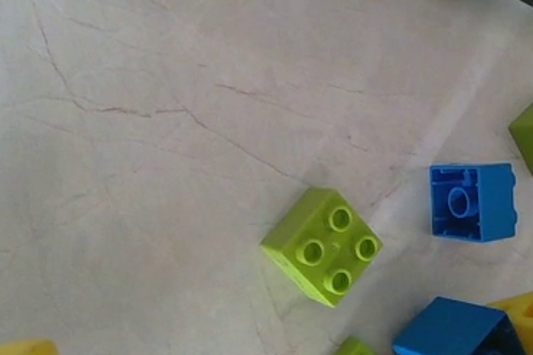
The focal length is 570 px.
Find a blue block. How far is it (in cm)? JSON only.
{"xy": [471, 195], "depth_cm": 23.7}
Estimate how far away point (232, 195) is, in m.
0.209
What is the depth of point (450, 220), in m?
0.251
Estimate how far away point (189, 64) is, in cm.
20.2
